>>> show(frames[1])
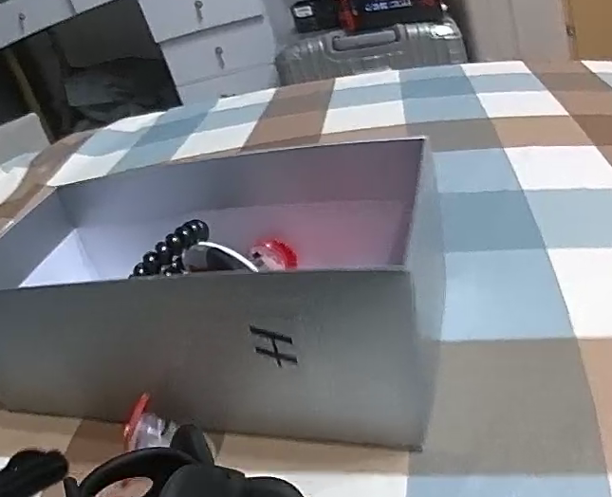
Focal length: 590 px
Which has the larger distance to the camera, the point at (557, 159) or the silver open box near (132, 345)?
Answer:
point at (557, 159)
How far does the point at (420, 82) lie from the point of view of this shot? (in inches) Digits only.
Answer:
20.5
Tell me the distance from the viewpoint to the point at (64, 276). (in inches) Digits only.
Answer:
10.8
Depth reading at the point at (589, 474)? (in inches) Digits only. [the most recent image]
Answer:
6.0
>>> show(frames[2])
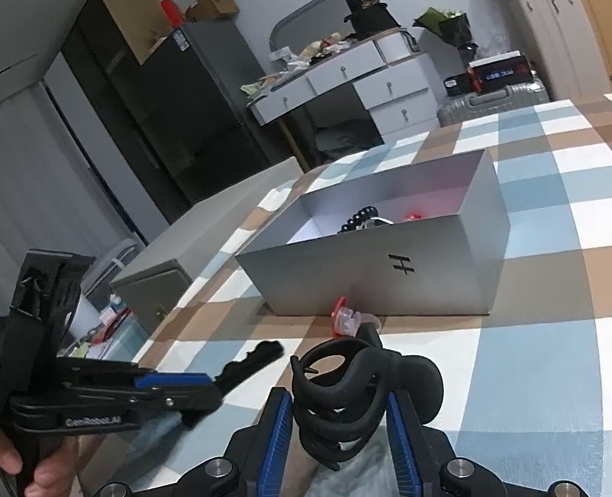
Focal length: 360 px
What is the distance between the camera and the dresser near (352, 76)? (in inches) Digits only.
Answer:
62.8
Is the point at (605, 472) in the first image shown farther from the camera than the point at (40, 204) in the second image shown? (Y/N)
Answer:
N
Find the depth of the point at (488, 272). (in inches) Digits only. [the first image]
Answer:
9.8
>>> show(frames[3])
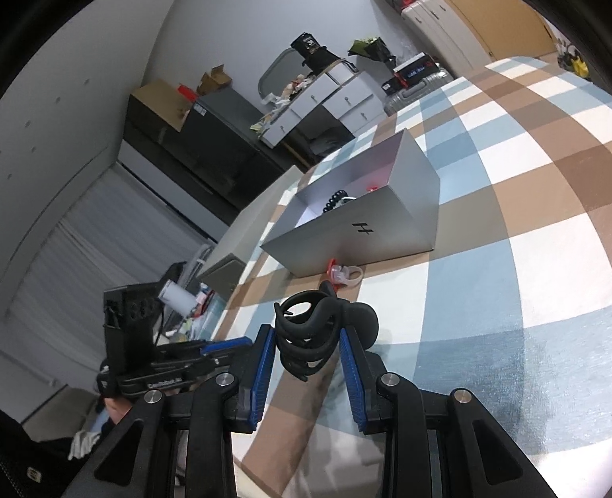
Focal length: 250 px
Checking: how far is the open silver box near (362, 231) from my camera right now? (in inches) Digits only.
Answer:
7.4
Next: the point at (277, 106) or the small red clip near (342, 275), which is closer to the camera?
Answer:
small red clip near (342, 275)
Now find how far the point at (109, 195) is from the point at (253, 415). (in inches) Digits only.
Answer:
153.2
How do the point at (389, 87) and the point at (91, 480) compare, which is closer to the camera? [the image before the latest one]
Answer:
point at (91, 480)
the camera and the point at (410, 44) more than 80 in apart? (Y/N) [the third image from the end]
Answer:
N
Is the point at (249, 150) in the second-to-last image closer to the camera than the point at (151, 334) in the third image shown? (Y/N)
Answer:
N
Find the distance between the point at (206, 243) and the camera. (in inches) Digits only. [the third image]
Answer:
131.3
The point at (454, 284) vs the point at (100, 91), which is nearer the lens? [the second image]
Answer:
point at (454, 284)
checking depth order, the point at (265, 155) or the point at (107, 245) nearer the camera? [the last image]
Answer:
point at (265, 155)
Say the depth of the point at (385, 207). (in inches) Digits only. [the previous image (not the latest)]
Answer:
11.5
